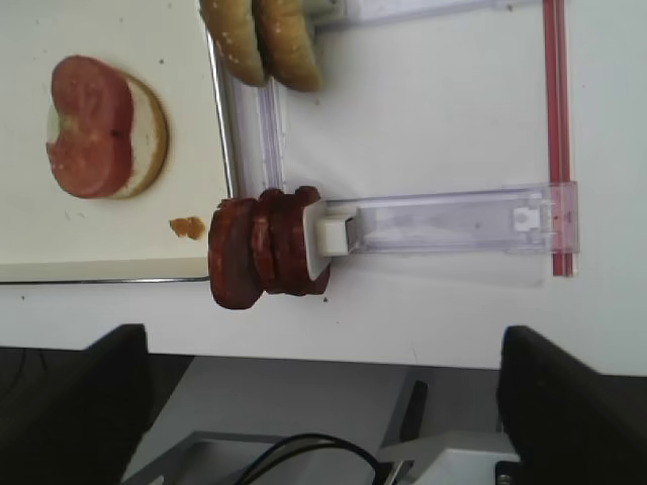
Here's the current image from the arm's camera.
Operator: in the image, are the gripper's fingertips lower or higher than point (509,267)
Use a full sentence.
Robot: The gripper's fingertips are lower in the image.
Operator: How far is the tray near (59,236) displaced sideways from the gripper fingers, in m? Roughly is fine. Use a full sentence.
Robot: For the fingers to line up with the tray near (59,236), the hand should shift 0.19 m left.
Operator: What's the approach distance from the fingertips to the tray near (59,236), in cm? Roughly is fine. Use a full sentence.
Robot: The forward offset of the tray near (59,236) from the gripper's fingertips along the gripper's pointing direction is 24 cm.
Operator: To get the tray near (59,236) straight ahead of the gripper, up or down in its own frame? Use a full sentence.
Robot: For pointing at the tray near (59,236), the required vertical shift in the gripper frame is down.
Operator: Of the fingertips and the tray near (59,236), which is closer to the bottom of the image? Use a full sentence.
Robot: The fingertips are closer to the bottom edge than the tray near (59,236).
